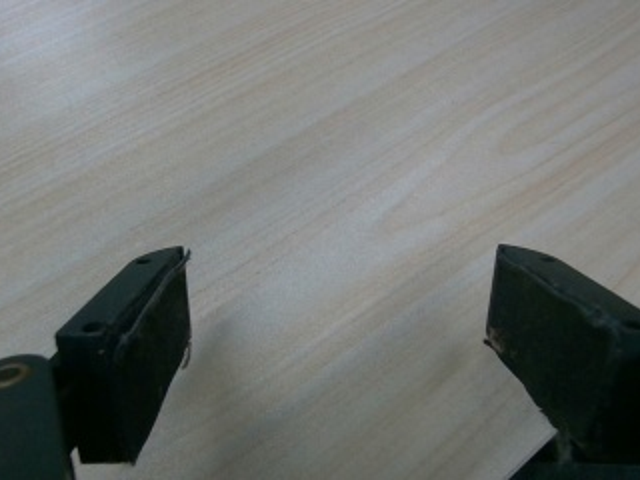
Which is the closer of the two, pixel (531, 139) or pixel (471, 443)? pixel (471, 443)
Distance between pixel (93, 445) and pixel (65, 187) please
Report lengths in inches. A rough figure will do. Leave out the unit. 4
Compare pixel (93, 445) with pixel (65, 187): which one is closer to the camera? pixel (93, 445)
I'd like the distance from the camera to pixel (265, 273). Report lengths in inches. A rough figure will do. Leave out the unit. 5
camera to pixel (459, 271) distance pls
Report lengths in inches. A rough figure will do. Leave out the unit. 5
